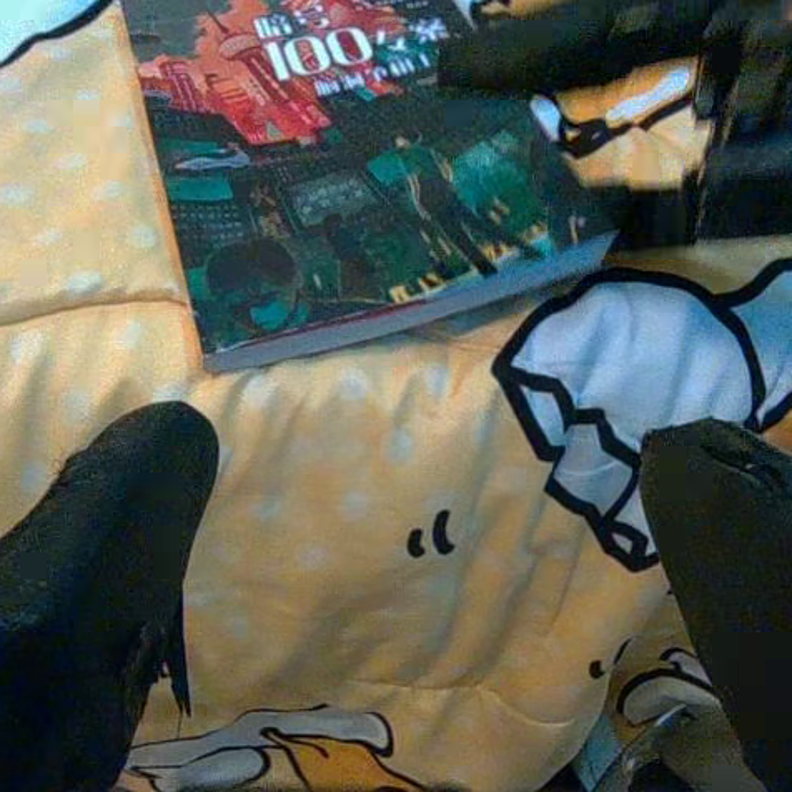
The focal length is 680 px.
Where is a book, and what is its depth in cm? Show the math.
Position in the image: (356, 202)
Endpoints: (165, 186), (526, 103)
Size in the image = √((526 − 165)² + (186 − 103)²) = 370 px
Real size ≈ 14.5 cm
Distance from the camera = focal length × real size ÷ size in the image = 680 × 14.5 ÷ 370 = 26.6 cm
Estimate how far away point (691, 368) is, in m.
0.24
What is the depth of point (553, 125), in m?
0.28
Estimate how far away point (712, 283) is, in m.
0.25
